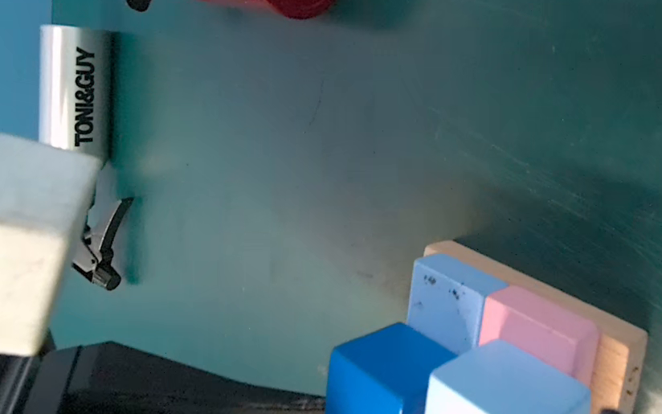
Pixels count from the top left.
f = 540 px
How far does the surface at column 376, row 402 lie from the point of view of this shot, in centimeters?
Approx. 15.0cm.

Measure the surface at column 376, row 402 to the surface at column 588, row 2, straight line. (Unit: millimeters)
Approx. 122mm.

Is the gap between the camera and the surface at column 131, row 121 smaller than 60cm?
Yep.

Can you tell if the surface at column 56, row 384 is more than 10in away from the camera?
Nope.

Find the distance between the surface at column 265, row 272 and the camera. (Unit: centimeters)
Approx. 30.6cm.

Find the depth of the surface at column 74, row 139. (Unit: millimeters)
Approx. 453mm.

